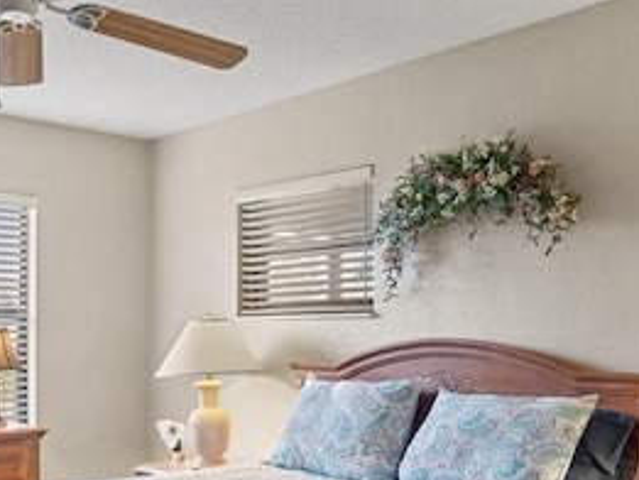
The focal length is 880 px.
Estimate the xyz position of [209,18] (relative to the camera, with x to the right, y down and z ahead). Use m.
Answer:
(-0.42, -0.82, 3.38)

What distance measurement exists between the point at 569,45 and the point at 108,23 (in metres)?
1.81

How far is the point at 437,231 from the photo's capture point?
3.80 meters

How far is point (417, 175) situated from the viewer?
3.78m

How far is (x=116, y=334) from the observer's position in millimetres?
5139

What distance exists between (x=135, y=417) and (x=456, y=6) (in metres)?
3.09

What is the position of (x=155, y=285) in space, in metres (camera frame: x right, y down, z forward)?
(-1.00, 0.28, 5.29)

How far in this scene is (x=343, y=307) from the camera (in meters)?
4.19

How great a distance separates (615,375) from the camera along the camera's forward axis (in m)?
3.10

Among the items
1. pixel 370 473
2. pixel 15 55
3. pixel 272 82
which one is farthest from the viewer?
pixel 272 82

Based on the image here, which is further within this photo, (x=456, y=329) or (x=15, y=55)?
(x=456, y=329)

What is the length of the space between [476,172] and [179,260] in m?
2.19

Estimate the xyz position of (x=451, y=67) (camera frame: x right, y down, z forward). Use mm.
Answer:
(547, -715, 3833)

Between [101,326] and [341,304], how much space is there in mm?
1643

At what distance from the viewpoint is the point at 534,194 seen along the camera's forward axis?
3397mm

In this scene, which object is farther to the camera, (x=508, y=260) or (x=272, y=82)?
(x=272, y=82)

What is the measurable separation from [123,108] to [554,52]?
2236 mm

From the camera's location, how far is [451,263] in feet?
12.3

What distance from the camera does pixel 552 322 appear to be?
3.38 meters

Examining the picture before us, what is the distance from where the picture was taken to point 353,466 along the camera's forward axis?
3.27 metres

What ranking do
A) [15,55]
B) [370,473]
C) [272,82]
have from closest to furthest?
[15,55], [370,473], [272,82]

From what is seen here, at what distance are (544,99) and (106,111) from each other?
231cm

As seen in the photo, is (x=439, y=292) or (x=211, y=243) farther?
(x=211, y=243)
